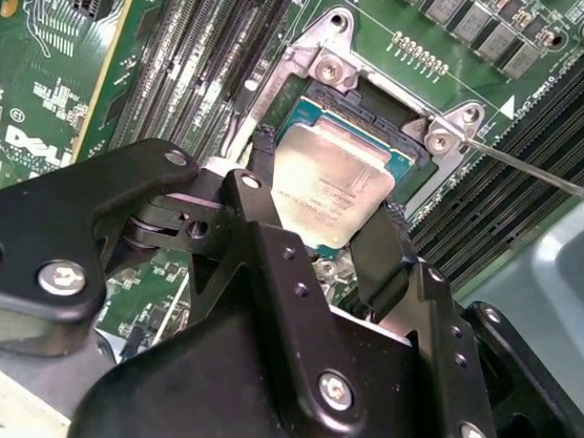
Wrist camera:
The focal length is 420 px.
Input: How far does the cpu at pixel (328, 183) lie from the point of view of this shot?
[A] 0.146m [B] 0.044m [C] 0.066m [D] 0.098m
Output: A
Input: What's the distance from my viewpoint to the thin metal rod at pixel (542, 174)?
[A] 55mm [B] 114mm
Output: B
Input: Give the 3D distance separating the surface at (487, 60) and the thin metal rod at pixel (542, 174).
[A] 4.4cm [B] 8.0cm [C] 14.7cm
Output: A
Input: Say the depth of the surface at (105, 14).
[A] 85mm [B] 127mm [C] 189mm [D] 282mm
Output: B
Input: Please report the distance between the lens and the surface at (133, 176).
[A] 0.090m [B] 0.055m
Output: A
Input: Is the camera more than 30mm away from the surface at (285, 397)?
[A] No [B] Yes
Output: B
